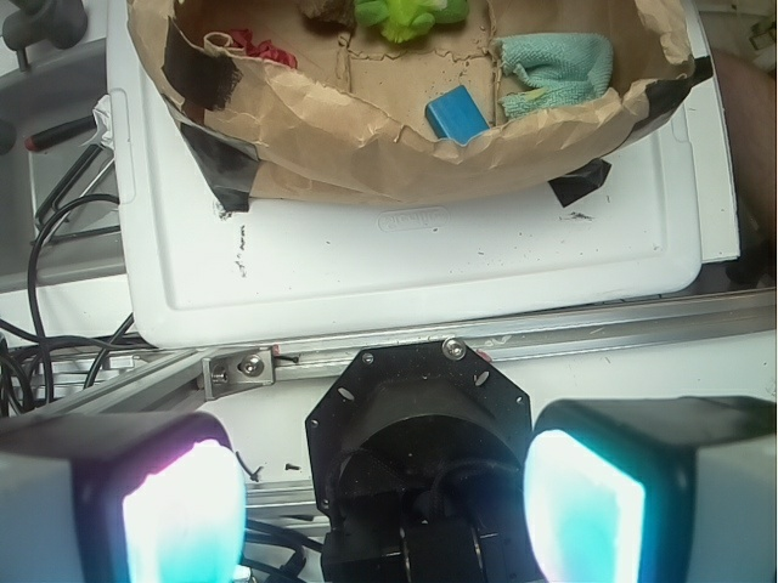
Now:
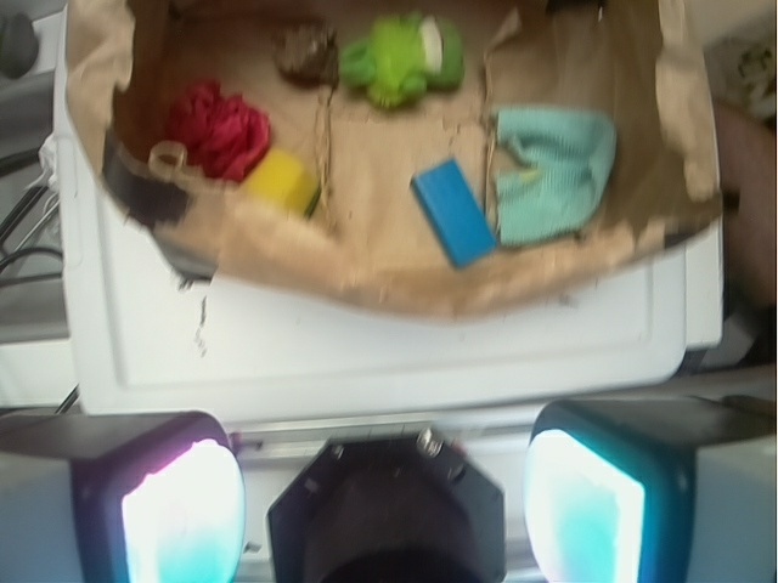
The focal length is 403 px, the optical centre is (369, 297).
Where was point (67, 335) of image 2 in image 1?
[123, 270]
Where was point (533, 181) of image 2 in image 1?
[538, 98]
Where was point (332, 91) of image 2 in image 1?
[350, 37]
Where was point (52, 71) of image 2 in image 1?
[104, 38]
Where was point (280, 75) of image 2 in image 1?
[303, 26]
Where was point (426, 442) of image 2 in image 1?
[451, 346]
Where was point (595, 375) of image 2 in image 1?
[611, 287]
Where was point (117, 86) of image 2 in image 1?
[177, 0]
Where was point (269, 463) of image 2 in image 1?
[305, 377]
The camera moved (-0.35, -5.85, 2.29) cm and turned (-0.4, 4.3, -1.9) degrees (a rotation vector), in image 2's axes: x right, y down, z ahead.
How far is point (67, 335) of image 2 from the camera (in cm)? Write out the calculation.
In image 1: (123, 270)
Lens distortion: too large to triangulate
Depth ≈ 27.6 cm
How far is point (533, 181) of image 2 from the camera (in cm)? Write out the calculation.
In image 1: (538, 98)
Lens distortion: small
Corrected for the turn = (538, 98) rotated by (0.4, -4.3, 1.9) degrees = (510, 105)
Disparity in y = 105 - 181 = -76 px
Pixels from centre = 105 - 297 = -192 px
Depth = (focal length · move down - pixels from centre · move ahead) / disparity = (403 · (-5.85) - (-192) · 2.29) / (-76) = (-2357.55 - (-439.68)) / (-76) = -1917.87 / (-76) = 25.2 cm
